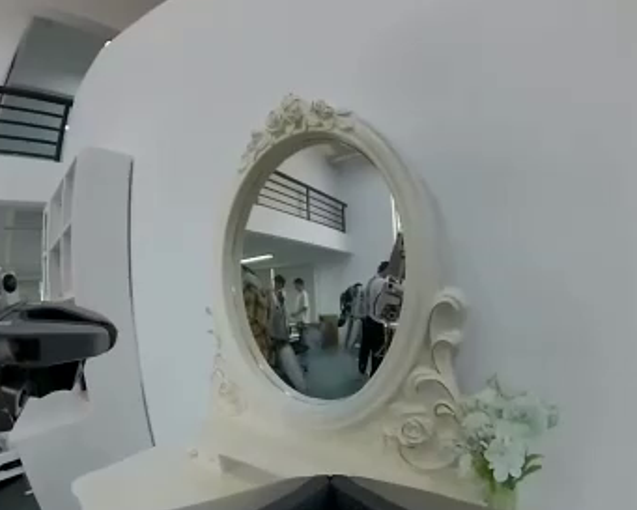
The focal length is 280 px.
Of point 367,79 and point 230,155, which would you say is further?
point 230,155

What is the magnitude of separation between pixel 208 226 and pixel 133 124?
0.93 metres

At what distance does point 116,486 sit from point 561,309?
0.99 meters

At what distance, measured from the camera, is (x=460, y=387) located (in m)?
0.38

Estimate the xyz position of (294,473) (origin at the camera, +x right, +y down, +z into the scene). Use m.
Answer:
(-0.052, 0.408, 0.426)

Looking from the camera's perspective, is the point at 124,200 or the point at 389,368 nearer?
the point at 389,368

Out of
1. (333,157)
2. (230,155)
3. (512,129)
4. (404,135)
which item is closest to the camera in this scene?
(512,129)

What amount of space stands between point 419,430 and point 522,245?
0.34 meters

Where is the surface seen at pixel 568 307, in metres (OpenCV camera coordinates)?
(0.370, 0.056, 0.326)

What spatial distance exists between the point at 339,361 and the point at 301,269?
215 mm

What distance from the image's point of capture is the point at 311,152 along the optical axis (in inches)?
24.17

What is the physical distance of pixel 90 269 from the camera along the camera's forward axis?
1.00 meters

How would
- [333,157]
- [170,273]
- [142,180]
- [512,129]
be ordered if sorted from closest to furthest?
[512,129], [333,157], [170,273], [142,180]

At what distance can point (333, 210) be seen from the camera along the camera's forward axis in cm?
58.3

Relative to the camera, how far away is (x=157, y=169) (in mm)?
1023

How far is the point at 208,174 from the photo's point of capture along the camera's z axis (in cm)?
80.7

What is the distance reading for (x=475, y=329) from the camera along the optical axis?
1.276 ft

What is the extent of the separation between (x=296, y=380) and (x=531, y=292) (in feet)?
1.69

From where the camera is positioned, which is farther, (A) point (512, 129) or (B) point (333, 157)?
(B) point (333, 157)

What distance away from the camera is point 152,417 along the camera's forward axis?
1033mm

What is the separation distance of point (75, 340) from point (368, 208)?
1.574ft

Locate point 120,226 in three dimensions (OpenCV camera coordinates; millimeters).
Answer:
(-858, -159, 1127)

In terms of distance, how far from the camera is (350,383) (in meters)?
0.53
